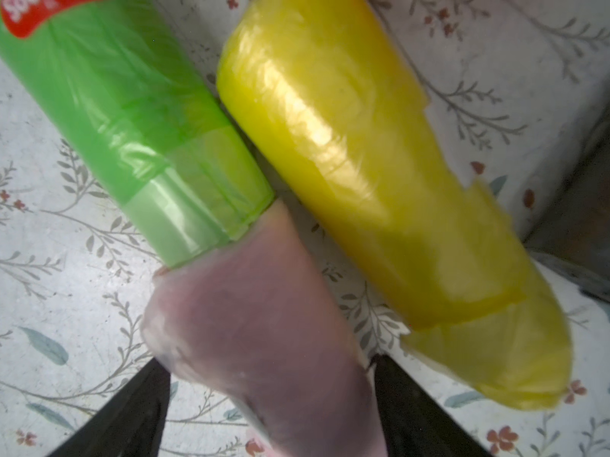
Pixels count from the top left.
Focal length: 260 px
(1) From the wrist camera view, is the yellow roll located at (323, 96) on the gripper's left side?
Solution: no
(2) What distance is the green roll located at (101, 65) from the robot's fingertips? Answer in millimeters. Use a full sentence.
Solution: From the end effector fingertips to the green roll located at (101, 65) it is 102 mm.
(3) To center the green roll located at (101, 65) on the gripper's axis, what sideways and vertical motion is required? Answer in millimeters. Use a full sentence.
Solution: The alignment correction needed for the green roll located at (101, 65) in the tool frame is 43 mm to the left and 92 mm up.
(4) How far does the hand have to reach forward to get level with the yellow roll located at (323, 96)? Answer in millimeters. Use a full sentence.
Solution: Looking down the gripper's axis, the fingertips are behind the yellow roll located at (323, 96) by 11 mm.
